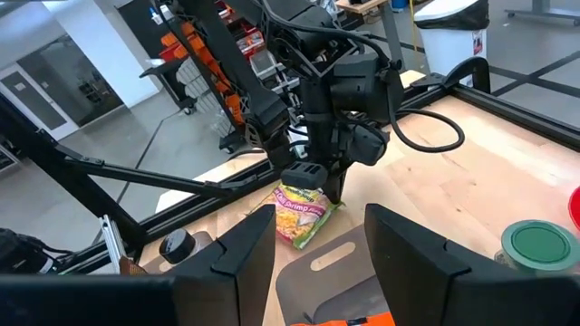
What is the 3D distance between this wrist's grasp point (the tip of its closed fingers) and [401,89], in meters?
0.280

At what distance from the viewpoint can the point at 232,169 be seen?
71.8 cm

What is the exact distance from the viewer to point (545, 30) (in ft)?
7.342

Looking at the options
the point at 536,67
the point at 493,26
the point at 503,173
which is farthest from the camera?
the point at 493,26

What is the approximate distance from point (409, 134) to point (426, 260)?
0.525m

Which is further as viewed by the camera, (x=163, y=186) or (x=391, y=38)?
(x=391, y=38)

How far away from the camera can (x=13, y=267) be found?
603 mm

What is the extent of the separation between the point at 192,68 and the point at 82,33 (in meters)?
3.041

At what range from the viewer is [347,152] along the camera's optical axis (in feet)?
1.324

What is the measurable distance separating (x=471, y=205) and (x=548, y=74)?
6.857ft

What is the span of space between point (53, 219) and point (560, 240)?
156.35 inches

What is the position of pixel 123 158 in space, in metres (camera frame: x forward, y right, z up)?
(3.630, -2.095, 0.077)

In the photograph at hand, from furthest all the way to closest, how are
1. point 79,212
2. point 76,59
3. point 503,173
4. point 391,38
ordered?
point 76,59 → point 79,212 → point 391,38 → point 503,173

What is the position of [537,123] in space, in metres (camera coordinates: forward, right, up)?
(0.418, 0.356, 0.060)

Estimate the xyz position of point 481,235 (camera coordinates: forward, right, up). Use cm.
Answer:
(34.5, 22.6, -8.4)

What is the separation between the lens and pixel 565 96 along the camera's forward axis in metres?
1.630

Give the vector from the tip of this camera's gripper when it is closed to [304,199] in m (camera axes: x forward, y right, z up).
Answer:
(0.366, 0.010, -0.037)

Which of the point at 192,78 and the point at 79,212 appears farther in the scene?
the point at 79,212

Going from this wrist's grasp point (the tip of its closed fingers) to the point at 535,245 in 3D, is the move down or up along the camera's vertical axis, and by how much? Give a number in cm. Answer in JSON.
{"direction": "down", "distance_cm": 4.1}

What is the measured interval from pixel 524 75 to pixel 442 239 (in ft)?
8.063

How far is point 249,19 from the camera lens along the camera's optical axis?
1.214 feet

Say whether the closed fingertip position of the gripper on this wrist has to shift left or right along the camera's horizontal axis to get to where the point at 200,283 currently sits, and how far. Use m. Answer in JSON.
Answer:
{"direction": "left", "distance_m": 0.024}

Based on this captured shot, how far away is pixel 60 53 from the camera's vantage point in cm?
436.7

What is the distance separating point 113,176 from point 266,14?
0.415 metres

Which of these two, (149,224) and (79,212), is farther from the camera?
(79,212)

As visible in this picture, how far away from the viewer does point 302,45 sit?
335mm

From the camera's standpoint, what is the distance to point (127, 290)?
35 millimetres
